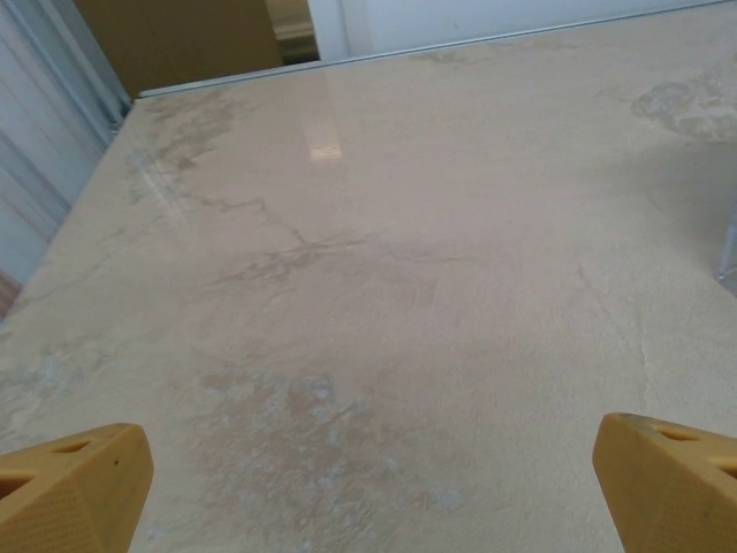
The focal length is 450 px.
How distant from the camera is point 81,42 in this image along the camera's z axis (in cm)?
44.9

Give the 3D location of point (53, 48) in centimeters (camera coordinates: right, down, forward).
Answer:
(-30.1, -21.8, 43.1)

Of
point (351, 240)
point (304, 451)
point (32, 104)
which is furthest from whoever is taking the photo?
point (32, 104)

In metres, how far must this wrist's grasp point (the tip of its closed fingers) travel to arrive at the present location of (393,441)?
0.122

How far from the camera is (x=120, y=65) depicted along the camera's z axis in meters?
0.557

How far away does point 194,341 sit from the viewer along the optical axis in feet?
0.860

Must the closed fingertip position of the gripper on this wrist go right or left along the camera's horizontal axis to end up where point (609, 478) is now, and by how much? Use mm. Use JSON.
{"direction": "right", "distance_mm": 49}

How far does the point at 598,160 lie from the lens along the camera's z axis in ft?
1.000

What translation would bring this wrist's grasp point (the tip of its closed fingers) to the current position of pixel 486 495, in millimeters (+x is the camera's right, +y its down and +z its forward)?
(50, 59, 93)

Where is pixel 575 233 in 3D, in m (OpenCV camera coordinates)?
(0.127, -0.024, 0.268)

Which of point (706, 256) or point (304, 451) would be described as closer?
point (304, 451)

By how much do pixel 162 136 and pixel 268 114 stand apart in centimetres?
10.4

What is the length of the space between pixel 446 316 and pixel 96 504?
0.631 feet

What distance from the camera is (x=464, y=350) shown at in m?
0.231

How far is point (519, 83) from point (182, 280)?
1.035 feet

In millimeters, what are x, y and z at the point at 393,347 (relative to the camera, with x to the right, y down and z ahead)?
(16, 39, 239)

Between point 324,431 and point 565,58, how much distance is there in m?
0.379

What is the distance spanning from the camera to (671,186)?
0.279m

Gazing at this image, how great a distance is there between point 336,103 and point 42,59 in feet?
0.944

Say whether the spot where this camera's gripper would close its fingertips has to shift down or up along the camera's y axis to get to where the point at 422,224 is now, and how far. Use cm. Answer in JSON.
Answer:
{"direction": "up", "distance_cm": 6.7}

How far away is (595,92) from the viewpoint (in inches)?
13.98

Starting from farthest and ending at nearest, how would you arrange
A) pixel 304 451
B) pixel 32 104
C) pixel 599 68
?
pixel 32 104, pixel 599 68, pixel 304 451

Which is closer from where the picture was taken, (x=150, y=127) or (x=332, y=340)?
(x=332, y=340)

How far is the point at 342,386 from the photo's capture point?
22.9 centimetres

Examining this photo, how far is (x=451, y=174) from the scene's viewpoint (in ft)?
1.049

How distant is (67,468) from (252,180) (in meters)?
0.304

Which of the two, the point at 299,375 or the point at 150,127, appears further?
the point at 150,127
